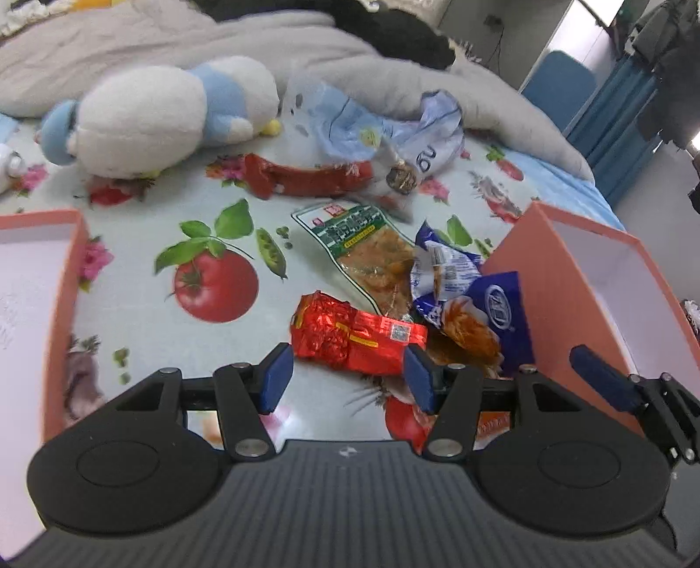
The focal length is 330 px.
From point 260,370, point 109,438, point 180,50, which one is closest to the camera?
point 109,438

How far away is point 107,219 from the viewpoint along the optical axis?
23.5 cm

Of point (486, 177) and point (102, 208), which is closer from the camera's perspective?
point (102, 208)

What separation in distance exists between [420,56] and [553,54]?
1358mm

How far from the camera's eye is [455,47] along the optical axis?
1.232m

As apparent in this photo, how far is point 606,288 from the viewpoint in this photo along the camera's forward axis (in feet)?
1.359

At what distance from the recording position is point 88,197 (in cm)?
23.8

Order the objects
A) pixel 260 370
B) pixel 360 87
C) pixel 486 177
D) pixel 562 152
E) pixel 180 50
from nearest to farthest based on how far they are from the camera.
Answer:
pixel 260 370 < pixel 180 50 < pixel 360 87 < pixel 486 177 < pixel 562 152

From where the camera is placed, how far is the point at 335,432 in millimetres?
204

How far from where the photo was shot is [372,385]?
0.233 m

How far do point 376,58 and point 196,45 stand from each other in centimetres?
29.9

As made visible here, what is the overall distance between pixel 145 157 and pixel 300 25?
17.10 inches

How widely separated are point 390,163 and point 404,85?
0.747 feet

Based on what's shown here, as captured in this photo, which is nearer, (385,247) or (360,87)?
(385,247)

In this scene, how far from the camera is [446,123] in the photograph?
1.257 feet

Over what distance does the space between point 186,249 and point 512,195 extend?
49.9 cm

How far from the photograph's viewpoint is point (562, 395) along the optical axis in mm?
74

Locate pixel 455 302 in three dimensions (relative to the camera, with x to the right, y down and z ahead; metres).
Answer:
(0.078, 0.014, 0.234)

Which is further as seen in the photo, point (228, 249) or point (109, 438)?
point (228, 249)

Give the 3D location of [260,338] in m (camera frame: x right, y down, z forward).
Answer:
(-0.064, 0.040, 0.227)

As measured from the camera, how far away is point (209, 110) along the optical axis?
0.258m

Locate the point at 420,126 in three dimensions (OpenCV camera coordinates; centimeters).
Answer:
(8.7, -19.4, 36.4)

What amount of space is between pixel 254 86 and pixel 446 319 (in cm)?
29.1
